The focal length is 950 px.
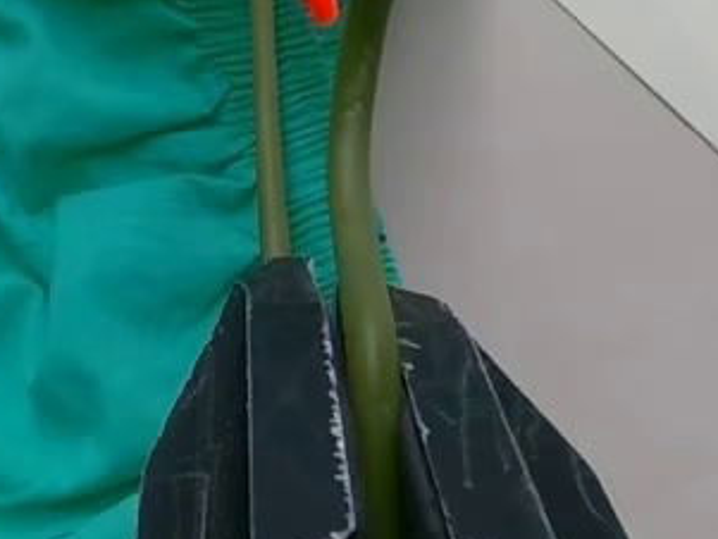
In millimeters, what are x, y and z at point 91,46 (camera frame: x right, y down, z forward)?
(-66, -56, 227)

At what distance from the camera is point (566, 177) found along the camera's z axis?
0.342 meters

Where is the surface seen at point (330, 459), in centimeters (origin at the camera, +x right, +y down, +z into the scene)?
(-0.2, 1.3, 6.4)

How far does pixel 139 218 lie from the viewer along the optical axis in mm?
227

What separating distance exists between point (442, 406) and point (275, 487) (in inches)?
0.59

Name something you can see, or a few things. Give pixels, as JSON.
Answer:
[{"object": "wire", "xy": [359, 149]}]

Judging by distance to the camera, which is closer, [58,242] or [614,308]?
[58,242]

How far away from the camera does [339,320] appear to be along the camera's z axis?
0.077 m

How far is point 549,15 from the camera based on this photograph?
39.4cm

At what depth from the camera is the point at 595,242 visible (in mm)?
327

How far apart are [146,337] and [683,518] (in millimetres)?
160

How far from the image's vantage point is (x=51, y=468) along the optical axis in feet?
0.712

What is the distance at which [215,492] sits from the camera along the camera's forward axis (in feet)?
0.209

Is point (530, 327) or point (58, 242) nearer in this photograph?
point (58, 242)

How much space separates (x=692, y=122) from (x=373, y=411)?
336mm

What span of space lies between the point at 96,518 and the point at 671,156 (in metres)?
0.252

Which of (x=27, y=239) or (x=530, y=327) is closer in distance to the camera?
(x=27, y=239)

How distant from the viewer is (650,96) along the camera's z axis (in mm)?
379
